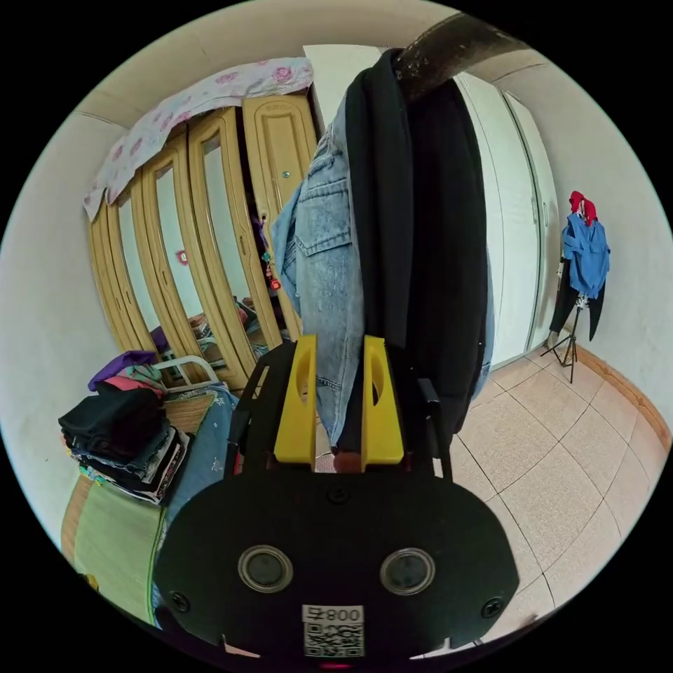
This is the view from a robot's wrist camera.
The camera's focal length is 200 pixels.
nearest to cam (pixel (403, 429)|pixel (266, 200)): pixel (403, 429)
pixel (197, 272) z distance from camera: 811 millimetres
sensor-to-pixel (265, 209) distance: 716 millimetres
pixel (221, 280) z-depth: 855 millimetres
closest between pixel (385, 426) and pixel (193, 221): pixel (385, 426)
